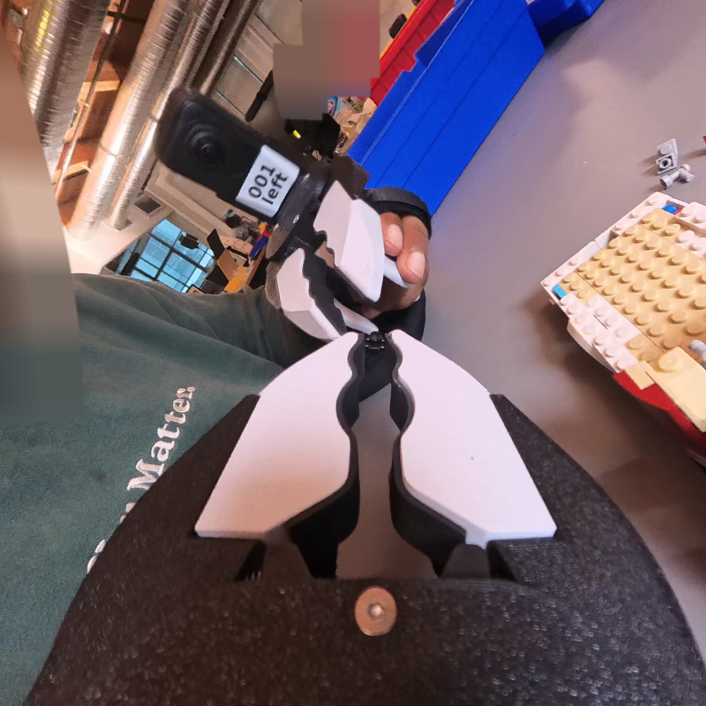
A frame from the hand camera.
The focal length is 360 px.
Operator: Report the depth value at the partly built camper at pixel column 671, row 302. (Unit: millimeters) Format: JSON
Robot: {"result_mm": 130}
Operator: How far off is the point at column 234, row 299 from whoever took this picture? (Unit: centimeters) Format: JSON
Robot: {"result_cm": 45.7}
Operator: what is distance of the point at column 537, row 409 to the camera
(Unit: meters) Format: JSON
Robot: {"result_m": 0.174}
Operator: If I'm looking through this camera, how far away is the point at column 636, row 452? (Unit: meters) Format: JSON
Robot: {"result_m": 0.130}
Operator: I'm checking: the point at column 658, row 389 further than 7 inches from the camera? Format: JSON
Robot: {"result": false}
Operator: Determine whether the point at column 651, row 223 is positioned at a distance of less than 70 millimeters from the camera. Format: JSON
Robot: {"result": false}
